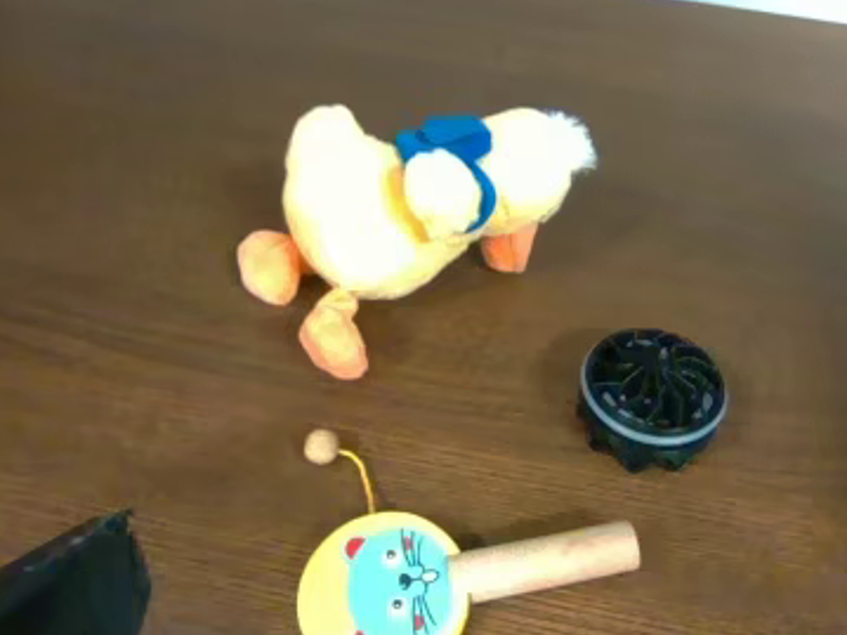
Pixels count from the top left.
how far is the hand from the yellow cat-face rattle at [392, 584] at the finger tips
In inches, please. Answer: 5.6 in
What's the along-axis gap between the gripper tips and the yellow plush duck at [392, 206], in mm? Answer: 193 mm
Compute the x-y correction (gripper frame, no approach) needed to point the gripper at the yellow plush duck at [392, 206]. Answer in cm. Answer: left 4.3 cm, down 2.6 cm
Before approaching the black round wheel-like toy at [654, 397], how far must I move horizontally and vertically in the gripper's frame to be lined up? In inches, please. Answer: right 2.0 in, down 3.2 in
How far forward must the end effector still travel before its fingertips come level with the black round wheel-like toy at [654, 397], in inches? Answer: 6.0 in
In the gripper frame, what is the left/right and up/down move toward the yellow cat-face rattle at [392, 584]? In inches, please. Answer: left 1.3 in, down 4.1 in
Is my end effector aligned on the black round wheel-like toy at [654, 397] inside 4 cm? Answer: no
